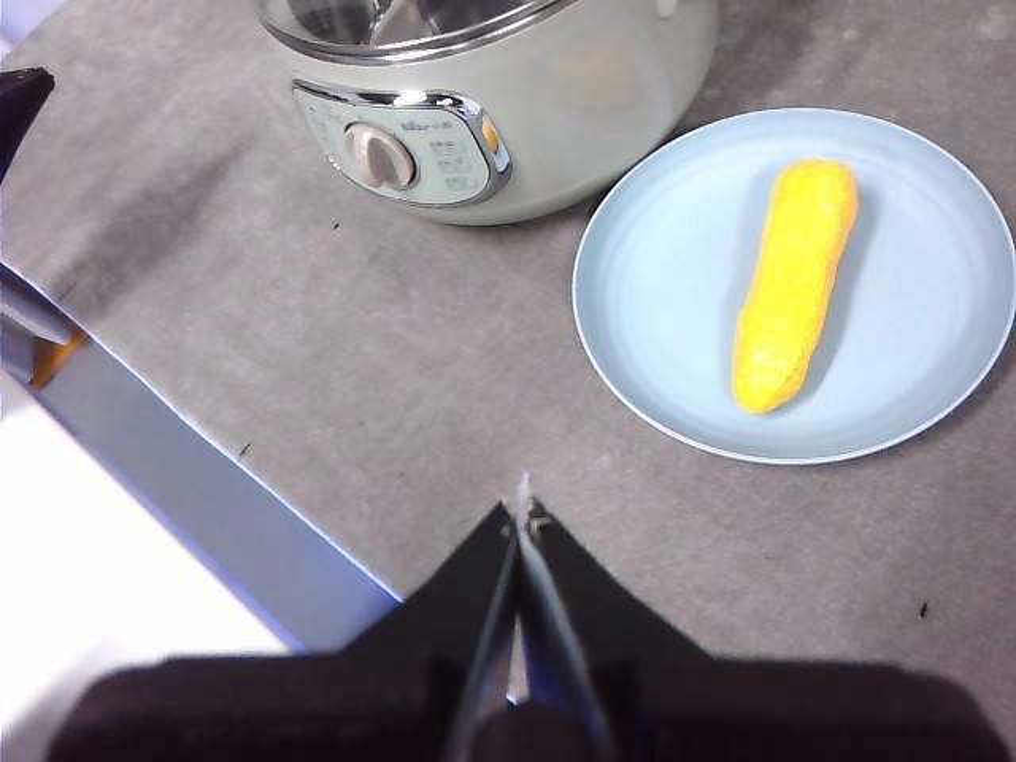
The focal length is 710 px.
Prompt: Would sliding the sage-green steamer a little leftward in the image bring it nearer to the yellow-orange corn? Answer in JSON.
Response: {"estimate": "no"}

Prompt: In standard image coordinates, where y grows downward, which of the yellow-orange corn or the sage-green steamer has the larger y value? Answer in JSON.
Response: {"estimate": "the yellow-orange corn"}

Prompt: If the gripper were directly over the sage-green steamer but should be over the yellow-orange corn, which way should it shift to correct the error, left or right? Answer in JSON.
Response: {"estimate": "right"}

